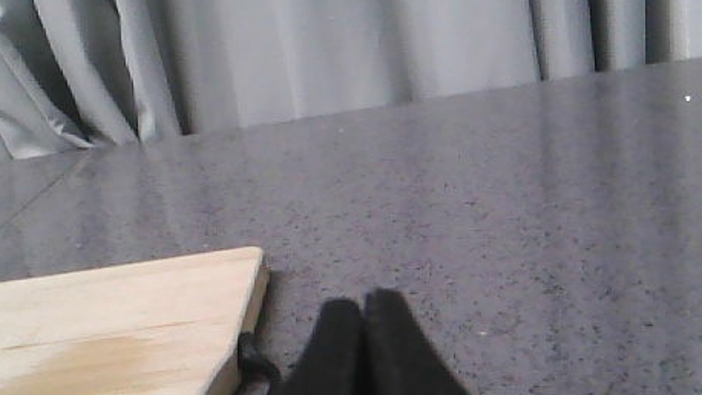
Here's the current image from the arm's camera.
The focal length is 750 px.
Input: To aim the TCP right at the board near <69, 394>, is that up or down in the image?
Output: Down.
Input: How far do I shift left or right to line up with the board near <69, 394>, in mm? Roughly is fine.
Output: Left by 112 millimeters.
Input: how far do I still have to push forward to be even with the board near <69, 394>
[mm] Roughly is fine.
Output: 142 millimeters.
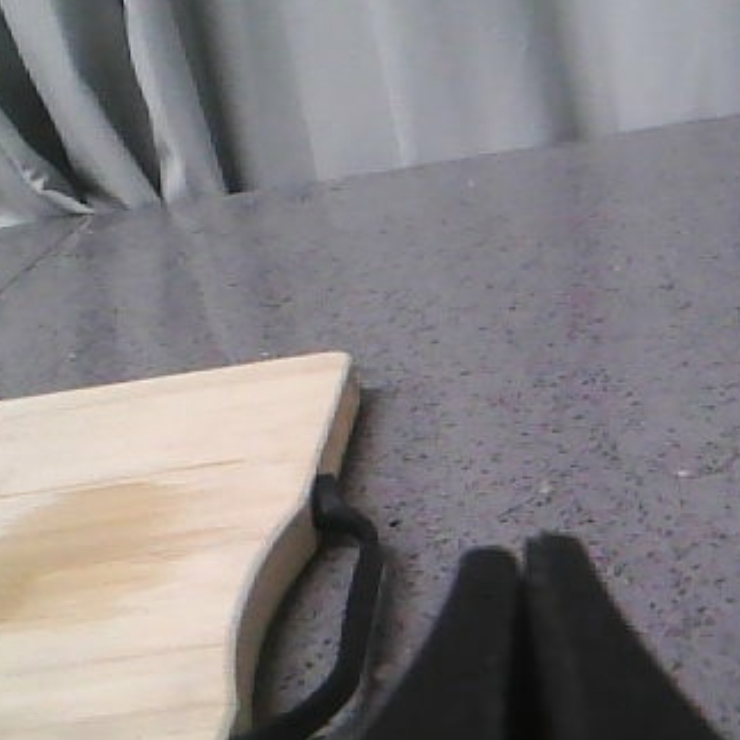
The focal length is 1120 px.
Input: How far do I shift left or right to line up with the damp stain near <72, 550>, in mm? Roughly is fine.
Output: Left by 116 millimeters.
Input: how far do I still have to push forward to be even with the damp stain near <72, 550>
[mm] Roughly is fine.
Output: 157 millimeters.
